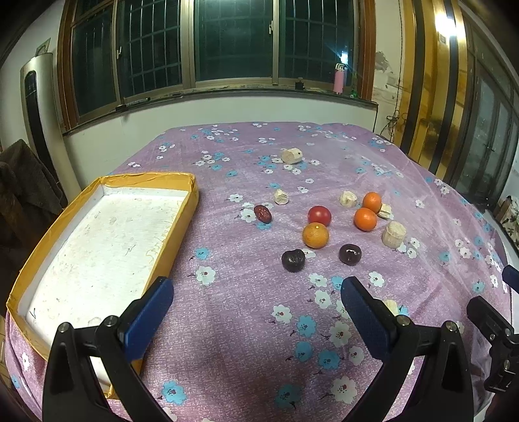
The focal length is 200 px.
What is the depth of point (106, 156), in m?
1.312
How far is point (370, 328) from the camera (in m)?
0.069
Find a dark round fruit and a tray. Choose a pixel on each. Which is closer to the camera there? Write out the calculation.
Dark round fruit: pixel (262, 211), depth ~ 26.4 cm
Tray: pixel (117, 238), depth ~ 23.4 cm
Compare the depths: 23.4 < 26.4
Closer: tray
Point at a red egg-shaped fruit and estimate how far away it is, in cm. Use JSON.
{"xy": [318, 214], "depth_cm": 24.8}
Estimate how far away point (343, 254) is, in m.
0.210
